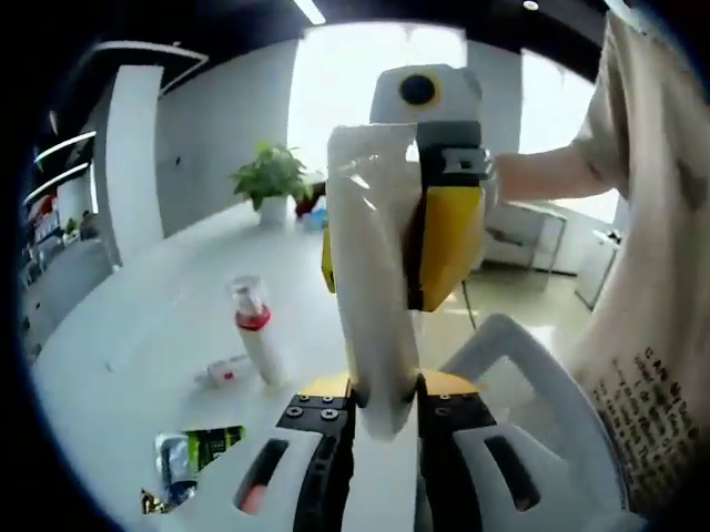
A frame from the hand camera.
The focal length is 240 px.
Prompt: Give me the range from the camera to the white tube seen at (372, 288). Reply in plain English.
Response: Around 6.8 cm.

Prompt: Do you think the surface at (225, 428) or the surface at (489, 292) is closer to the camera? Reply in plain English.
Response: It's the surface at (225, 428).

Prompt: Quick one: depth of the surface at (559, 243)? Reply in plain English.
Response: That's 192.9 cm.

